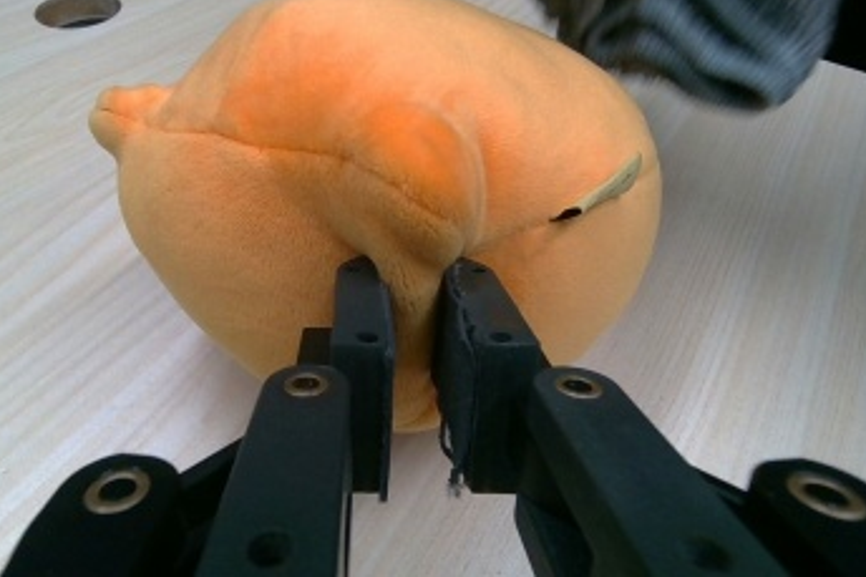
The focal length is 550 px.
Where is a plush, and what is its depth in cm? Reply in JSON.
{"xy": [381, 127], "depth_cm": 9.2}
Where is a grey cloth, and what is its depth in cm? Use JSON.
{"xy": [726, 31], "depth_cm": 15.9}
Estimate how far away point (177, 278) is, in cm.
11.9
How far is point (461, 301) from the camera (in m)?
0.088
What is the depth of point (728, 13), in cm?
15.8
